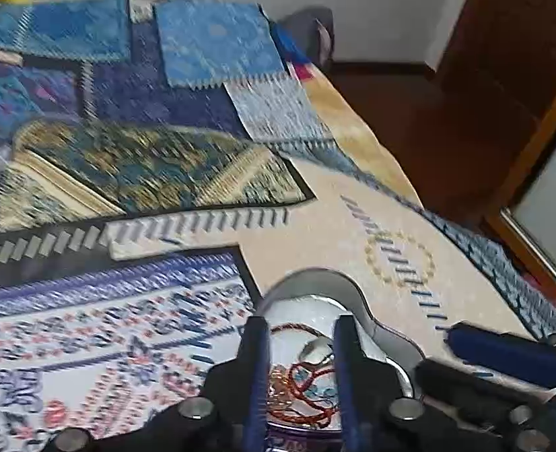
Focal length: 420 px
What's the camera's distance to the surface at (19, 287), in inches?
Roughly 8.4 inches.
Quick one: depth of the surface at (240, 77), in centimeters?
Roughly 60.9 centimeters.
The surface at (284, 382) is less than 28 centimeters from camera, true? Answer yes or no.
Yes.
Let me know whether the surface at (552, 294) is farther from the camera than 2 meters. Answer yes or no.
No.
